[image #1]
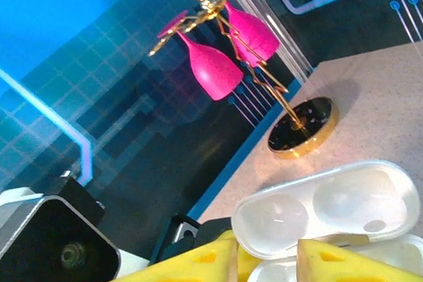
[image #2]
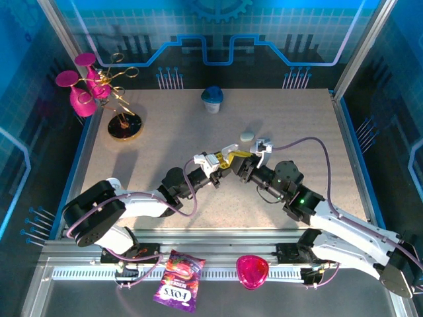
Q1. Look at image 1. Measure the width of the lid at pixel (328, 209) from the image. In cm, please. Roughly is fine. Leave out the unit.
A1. 2

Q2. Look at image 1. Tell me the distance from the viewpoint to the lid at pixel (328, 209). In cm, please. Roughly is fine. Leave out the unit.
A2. 10

